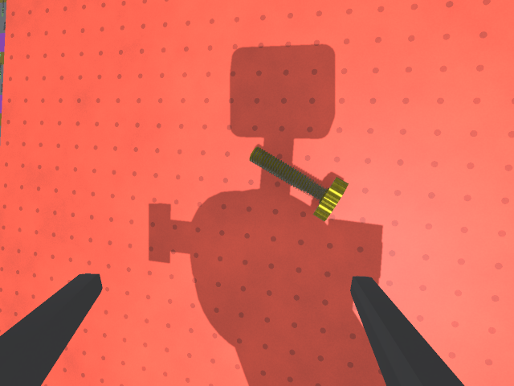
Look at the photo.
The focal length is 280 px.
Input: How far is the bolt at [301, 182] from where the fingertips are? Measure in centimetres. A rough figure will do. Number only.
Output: 7
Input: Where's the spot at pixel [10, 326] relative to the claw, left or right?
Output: left
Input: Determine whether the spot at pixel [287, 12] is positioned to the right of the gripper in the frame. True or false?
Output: True
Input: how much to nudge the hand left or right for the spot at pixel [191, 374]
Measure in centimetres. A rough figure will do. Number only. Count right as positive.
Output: -3
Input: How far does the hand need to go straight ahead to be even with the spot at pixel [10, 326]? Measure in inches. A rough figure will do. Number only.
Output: 3
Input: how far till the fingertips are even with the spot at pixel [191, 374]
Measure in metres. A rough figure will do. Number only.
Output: 0.05
